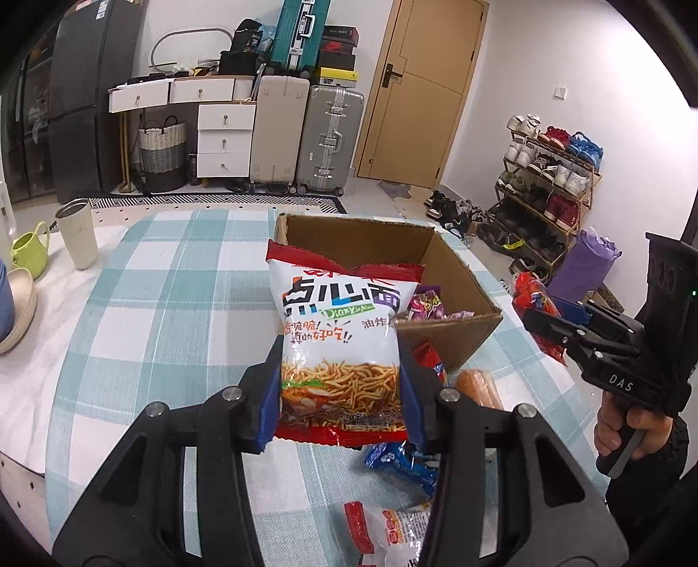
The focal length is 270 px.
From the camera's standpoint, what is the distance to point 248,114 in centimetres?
133.1

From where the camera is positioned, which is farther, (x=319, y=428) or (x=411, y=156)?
(x=411, y=156)

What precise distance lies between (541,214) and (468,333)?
5.293ft

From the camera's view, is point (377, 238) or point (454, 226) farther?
point (454, 226)

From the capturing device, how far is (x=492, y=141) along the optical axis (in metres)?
1.913

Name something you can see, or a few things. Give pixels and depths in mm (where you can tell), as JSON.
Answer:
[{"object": "blue packet", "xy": [402, 462], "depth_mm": 174}, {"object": "white noodle snack bag", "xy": [338, 332], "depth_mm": 104}, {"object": "green mug", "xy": [31, 249]}, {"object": "cardboard box", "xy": [458, 279], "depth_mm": 286}, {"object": "orange packet", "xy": [478, 386], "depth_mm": 240}, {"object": "pale cup", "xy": [79, 233]}]

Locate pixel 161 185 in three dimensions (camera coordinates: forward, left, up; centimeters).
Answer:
(140.1, 118.3, 57.3)

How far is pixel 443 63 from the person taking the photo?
5.767ft

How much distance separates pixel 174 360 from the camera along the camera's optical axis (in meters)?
0.225

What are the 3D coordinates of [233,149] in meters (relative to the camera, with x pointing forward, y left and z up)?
(1.446, 0.675, 0.765)

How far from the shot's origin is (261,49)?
1.179 metres

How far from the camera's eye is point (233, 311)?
296 mm

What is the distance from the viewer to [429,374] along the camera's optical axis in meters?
0.090

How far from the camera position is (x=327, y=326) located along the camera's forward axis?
10.5cm

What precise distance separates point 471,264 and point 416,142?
2163 millimetres

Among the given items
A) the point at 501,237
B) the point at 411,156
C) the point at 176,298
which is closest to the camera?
the point at 176,298

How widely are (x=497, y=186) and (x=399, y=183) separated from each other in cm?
104.9

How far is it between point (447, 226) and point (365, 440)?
177.7 cm
